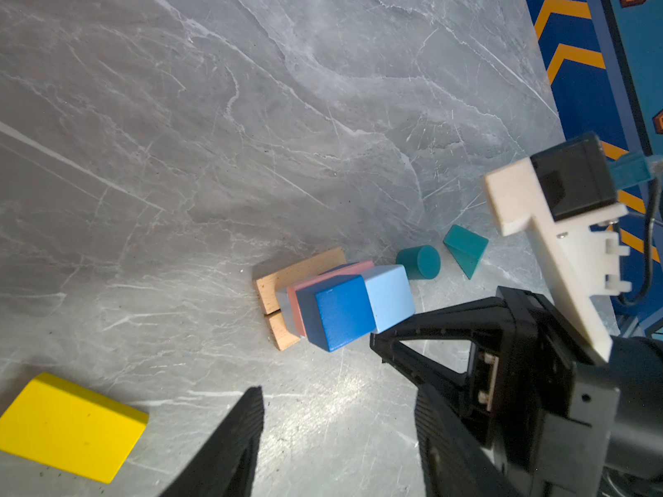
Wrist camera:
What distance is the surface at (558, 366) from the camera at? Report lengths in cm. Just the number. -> 12
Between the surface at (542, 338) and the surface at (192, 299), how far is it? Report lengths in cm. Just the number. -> 21
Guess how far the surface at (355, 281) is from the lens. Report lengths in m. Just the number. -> 0.15
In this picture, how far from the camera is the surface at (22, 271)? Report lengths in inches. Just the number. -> 6
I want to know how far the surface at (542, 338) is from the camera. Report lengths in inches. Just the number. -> 5
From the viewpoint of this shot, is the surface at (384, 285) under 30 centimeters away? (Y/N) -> Y.
